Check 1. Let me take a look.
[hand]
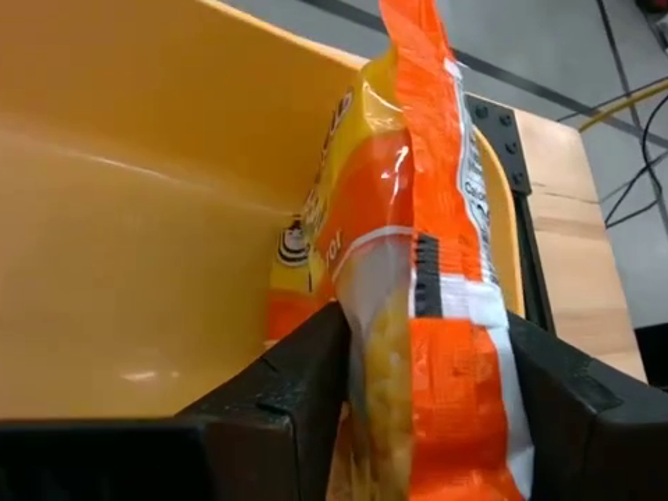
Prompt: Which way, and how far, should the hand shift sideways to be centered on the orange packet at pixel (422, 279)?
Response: 0.3 cm to the left

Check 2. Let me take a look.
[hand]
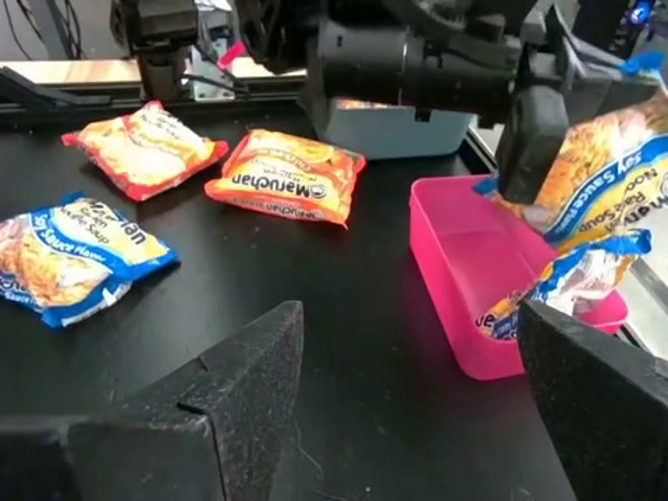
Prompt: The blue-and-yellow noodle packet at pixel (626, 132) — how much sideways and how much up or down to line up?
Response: 13.8 cm to the right and 2.5 cm up

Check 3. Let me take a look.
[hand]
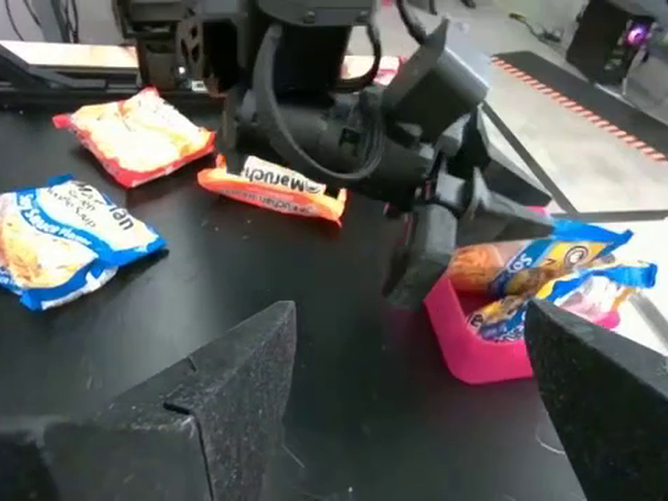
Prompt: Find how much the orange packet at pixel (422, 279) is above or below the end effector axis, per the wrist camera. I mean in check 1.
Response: 2.2 cm up

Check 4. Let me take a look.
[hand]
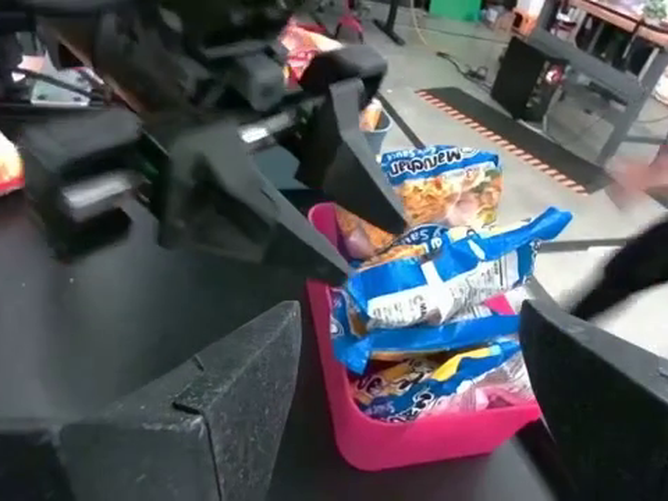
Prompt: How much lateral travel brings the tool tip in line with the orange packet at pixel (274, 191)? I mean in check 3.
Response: 11.3 cm to the left

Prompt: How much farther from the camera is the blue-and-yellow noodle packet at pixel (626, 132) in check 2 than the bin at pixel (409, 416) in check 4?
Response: 4.2 cm

